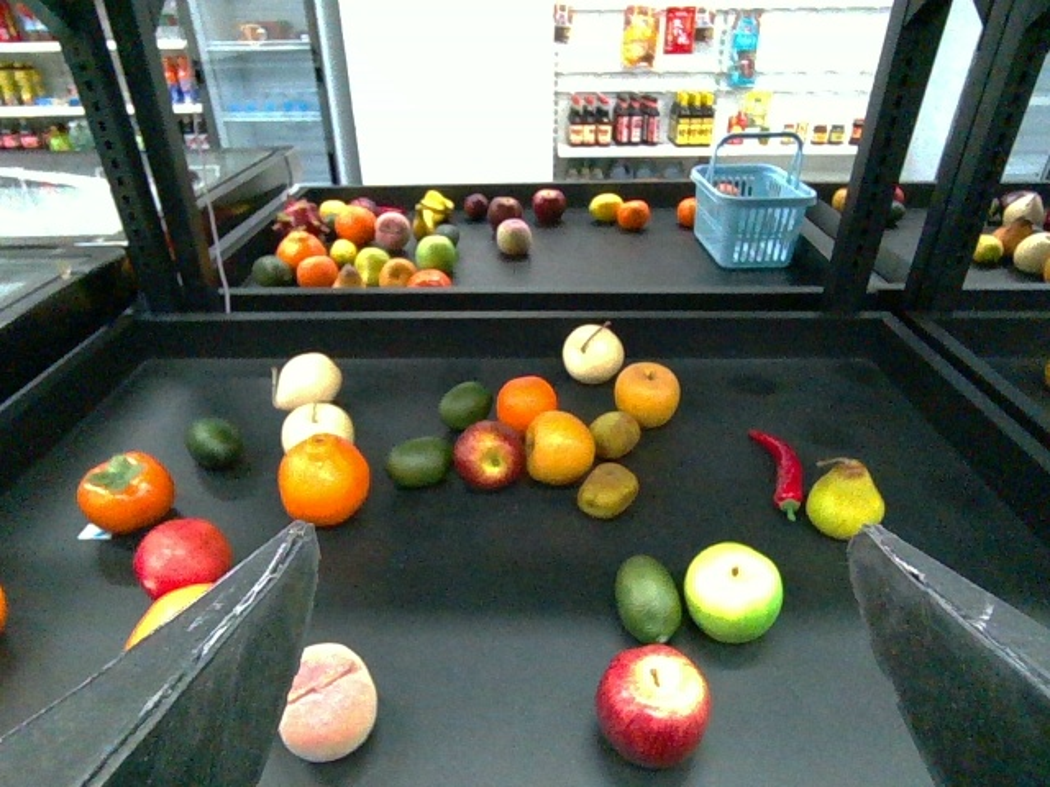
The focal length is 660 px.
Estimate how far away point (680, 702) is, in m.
0.455
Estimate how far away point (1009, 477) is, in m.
0.733
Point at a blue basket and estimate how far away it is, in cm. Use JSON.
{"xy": [753, 213], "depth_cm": 137.2}
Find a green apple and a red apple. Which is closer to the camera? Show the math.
Green apple: at (732, 591), depth ≈ 55.9 cm
Red apple: at (653, 705), depth ≈ 45.4 cm
Compare the depths: 45.4 < 55.9
Closer: red apple
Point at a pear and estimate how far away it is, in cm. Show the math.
Pixel: (847, 500)
Edges: (805, 514), (873, 480)
Span in pixels = √((873 − 805)² + (514 − 480)²) = 76 px
True span ≈ 7.9 cm
Depth = focal length × true span / span in pixels = 660 × 7.9 / 76 = 68.6 cm
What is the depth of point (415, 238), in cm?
169.3
